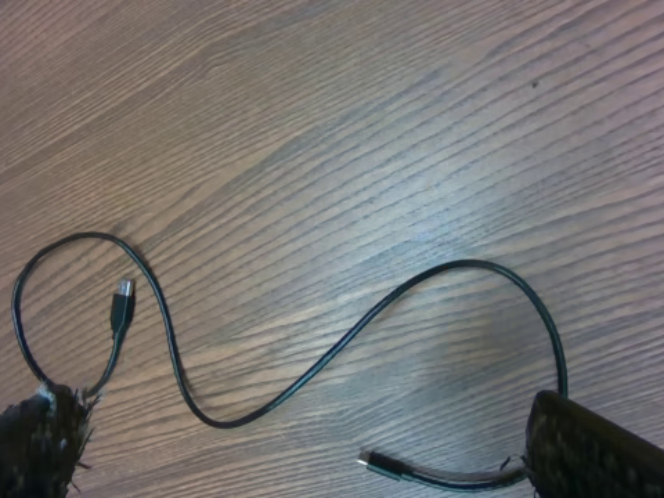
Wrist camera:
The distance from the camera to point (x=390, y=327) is 31 centimetres.
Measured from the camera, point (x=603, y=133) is 29 centimetres away.
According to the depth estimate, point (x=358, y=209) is 32 centimetres from the camera.
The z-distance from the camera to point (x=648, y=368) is 27 centimetres.
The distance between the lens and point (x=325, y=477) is 31 centimetres.
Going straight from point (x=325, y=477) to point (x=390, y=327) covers 11 centimetres.
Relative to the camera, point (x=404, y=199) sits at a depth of 31 centimetres.
